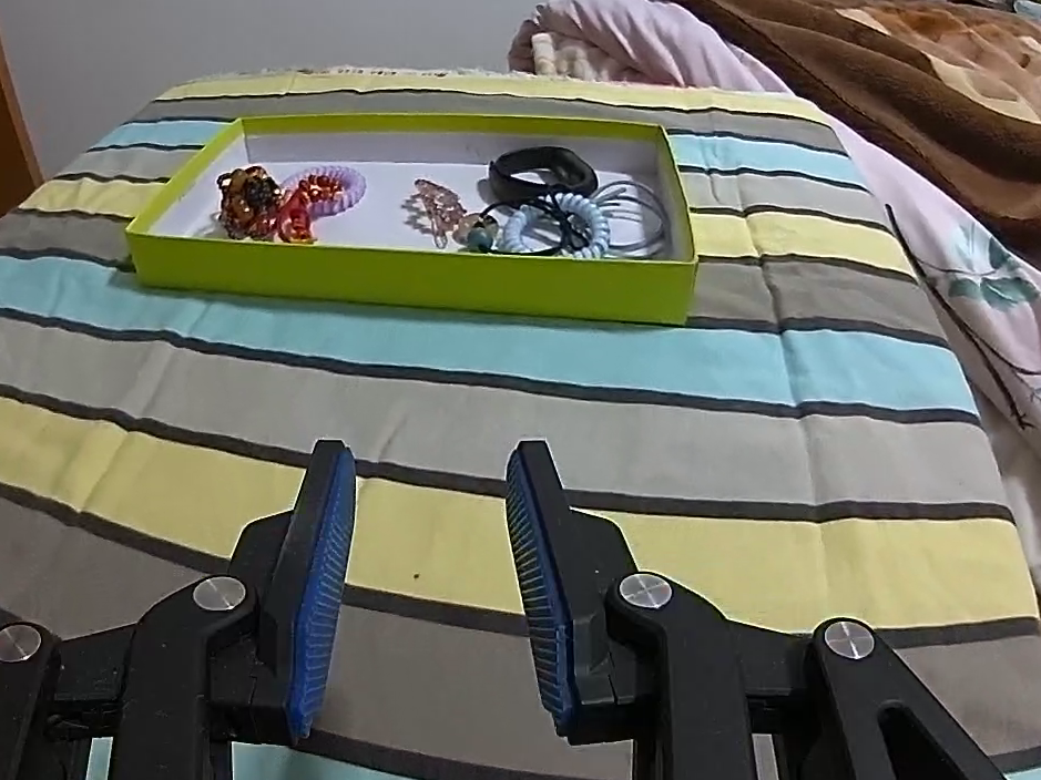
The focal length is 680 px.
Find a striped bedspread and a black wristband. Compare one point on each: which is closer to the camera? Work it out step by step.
Striped bedspread: pixel (791, 455), depth ≈ 22.7 cm
Black wristband: pixel (569, 175), depth ≈ 38.3 cm
Comparison: 22.7 < 38.3
Answer: striped bedspread
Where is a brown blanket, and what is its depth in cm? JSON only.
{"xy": [999, 125], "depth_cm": 49.4}
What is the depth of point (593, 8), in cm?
76.0
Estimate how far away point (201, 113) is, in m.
0.545
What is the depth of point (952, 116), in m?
0.527
